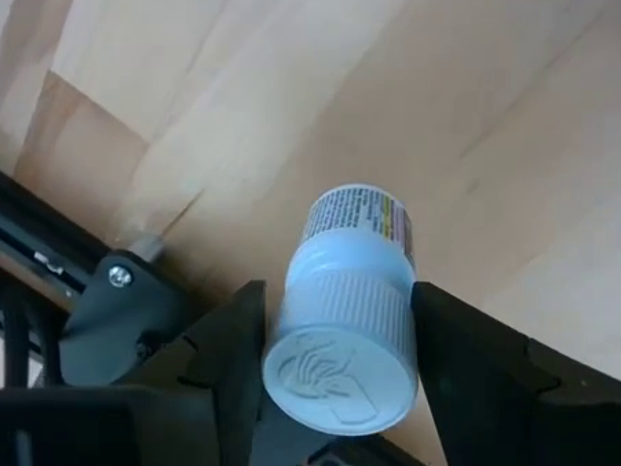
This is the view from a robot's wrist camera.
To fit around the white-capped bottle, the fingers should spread 0.029 m.
